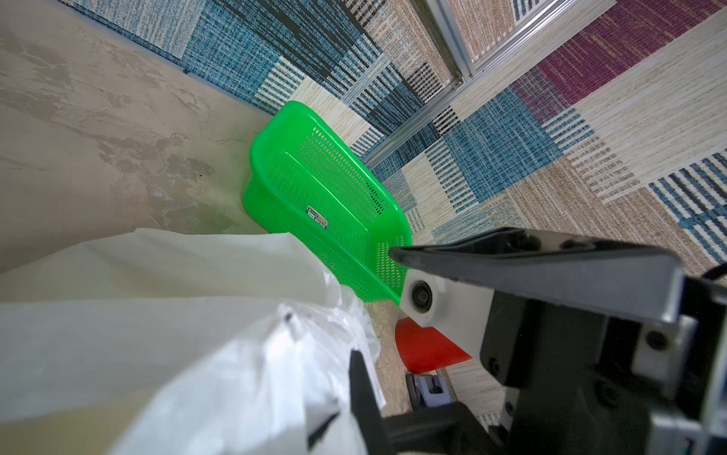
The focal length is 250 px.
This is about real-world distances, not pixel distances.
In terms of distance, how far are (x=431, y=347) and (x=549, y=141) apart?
49.7 centimetres

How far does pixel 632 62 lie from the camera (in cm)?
49.4

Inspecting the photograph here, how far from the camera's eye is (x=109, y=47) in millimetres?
359

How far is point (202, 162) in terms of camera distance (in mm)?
384

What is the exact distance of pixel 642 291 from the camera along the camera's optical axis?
0.230ft

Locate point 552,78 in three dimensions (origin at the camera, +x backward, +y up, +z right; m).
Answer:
(-0.575, 0.302, 0.456)

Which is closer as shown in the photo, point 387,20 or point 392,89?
point 387,20

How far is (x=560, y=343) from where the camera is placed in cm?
10.4

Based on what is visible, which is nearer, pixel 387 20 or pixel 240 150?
pixel 240 150

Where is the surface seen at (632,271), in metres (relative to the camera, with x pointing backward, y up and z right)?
(-0.071, -0.013, 0.079)

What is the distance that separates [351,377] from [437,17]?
2.062 feet

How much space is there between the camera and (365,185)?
1.948ft

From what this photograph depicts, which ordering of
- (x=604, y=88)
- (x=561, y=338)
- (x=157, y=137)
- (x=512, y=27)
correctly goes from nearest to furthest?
(x=561, y=338), (x=157, y=137), (x=604, y=88), (x=512, y=27)

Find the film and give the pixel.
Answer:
[156, 334]

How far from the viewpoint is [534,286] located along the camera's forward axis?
0.250 ft

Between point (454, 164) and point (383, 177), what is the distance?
235 millimetres

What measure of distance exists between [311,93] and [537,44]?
1.794 ft

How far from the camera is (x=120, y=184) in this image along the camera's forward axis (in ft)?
0.944
